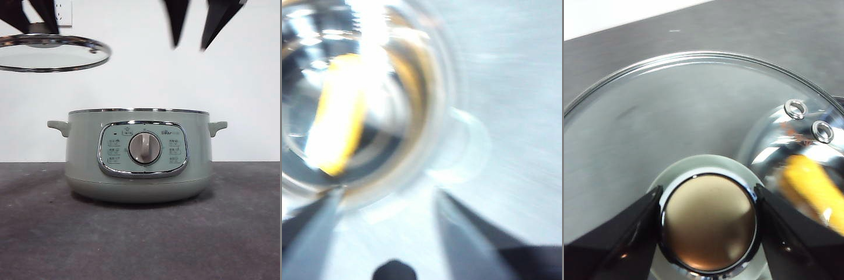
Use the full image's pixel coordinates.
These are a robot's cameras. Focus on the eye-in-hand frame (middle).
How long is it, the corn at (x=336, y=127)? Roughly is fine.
It's 141 mm long.
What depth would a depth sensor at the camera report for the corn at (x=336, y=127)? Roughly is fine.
Looks like 302 mm.
